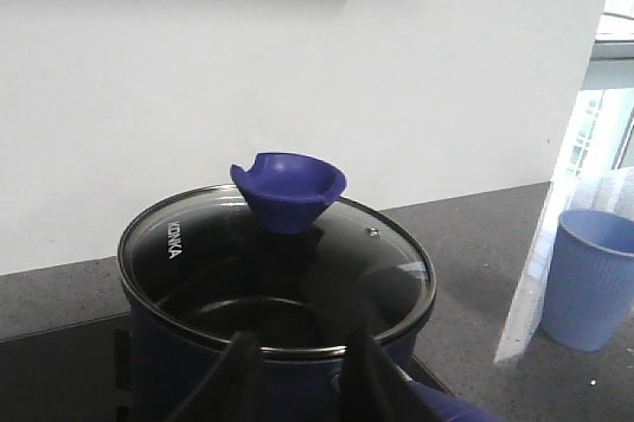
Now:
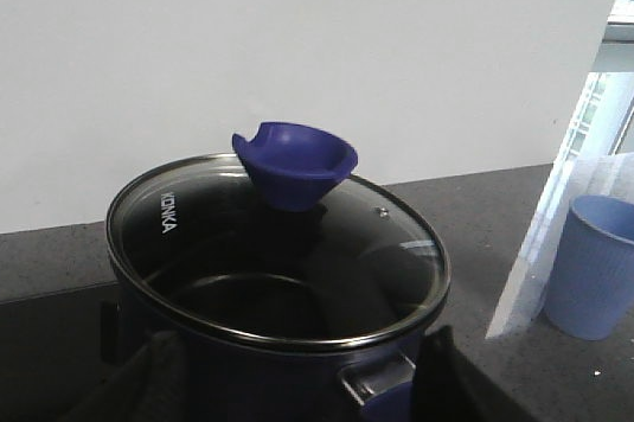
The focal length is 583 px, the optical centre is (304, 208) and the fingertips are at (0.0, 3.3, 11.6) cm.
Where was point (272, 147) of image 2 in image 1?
[268, 175]
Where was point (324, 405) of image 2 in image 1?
[320, 411]
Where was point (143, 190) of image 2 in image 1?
[152, 221]
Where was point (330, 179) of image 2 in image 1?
[320, 202]
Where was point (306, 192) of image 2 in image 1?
[299, 215]
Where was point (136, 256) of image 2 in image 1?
[147, 283]
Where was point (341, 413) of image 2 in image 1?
[336, 416]
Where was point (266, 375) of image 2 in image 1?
[266, 383]
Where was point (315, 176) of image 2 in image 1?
[307, 199]
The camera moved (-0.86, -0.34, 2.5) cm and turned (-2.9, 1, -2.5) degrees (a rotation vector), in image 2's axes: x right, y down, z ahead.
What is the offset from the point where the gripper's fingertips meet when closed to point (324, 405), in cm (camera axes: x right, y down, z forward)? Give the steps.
In image 1: (320, 411)
Lens distortion: small
Without the rotation = (320, 411) rotated by (2.9, -1, 2.5) degrees = (302, 379)
Disparity in y = 379 - 405 = -26 px
Pixels from centre = 379 - 208 = 171 px
Depth = (focal length · move down - pixels from centre · move ahead) / disparity = (583 · (-0.34) - 171 · 2.5) / (-26) = (-198.22 - 427.5) / (-26) = -625.72 / (-26) = 24.1 cm
Right of the camera = (x - centre x) · depth / focal length = (324 - 304) · 24.1 / 583 = 0.8 cm
Down from the camera = (y - centre y) · depth / focal length = (405 - 208) · 24.1 / 583 = 8.1 cm
From the fingertips = (right, down, depth) - fingertips = (0.8, 8.1, 24.1) - (0.0, 3.3, 11.6) = (0.8, 4.8, 12.5) cm
Would closing now pinch that exact spot? no
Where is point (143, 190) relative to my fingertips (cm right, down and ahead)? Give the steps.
In image 1: (152, 221)
Lens distortion: small
Without the rotation = (152, 221) rotated by (2.9, -1, 2.5) degrees = (141, 185)
Disparity in y = 185 - 190 = -5 px, too small to triangulate
Depth by eye ≈ 30.4 cm
Right of the camera = (x - centre x) · depth / focal length = (143 - 304) · 30.4 / 583 = -8.4 cm
Down from the camera = (y - centre y) · depth / focal length = (190 - 208) · 30.4 / 583 = -0.9 cm
From the fingertips = (right, down, depth) - fingertips = (-8.4, -0.9, 30.4) - (0.0, 3.3, 11.6) = (-8.4, -4.2, 18.8) cm
Would closing now pinch that exact spot? no
